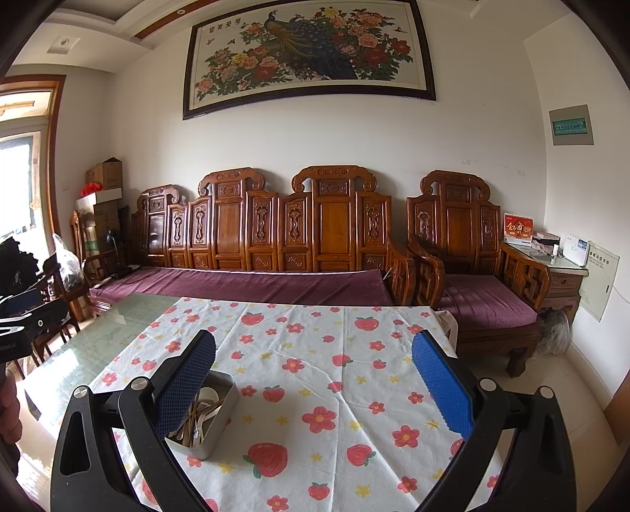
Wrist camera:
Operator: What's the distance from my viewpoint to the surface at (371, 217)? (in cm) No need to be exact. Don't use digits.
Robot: one hundred forty-two centimetres
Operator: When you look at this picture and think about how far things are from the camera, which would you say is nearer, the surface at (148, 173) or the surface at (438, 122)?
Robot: the surface at (438, 122)
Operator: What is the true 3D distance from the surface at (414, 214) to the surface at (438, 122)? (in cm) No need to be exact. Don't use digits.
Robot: sixty-six centimetres
